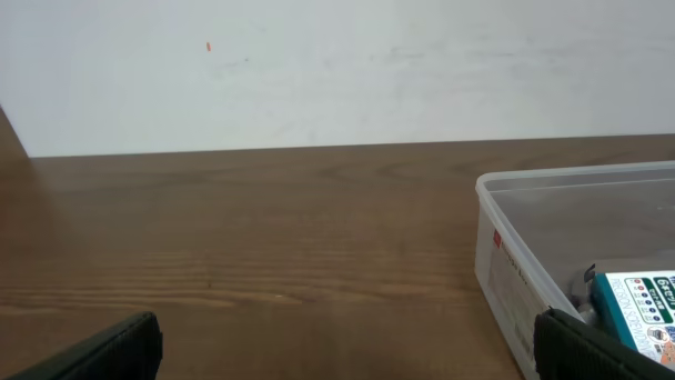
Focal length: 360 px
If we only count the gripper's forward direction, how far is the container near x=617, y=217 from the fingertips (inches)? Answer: 8.7 in
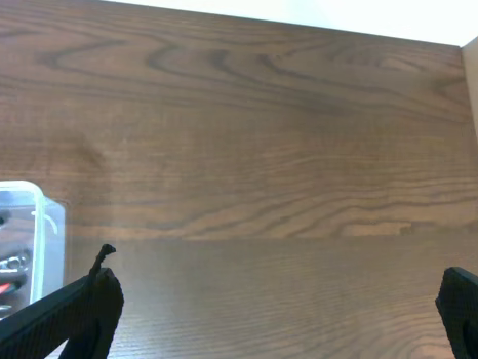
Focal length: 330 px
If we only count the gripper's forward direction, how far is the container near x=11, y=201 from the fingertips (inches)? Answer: 10.2 in
